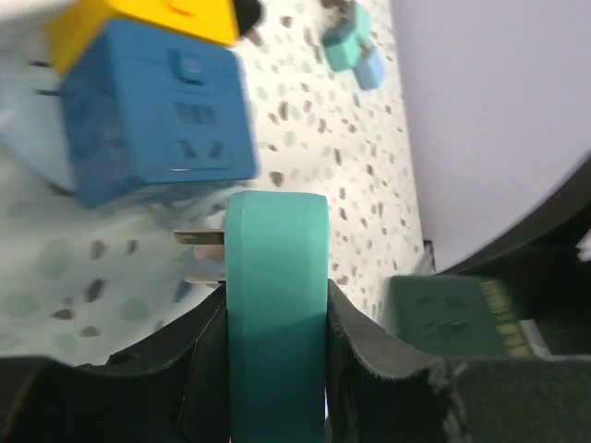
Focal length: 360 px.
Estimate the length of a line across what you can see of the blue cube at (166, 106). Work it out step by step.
True size ≈ 7.8 cm
Edge pixels: (65, 125), (242, 93)
Size in the image = sqrt((242 - 65)^2 + (125 - 93)^2) = 180 px
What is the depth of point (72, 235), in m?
0.192
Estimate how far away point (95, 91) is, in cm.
13.2
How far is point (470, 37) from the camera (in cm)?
60.3
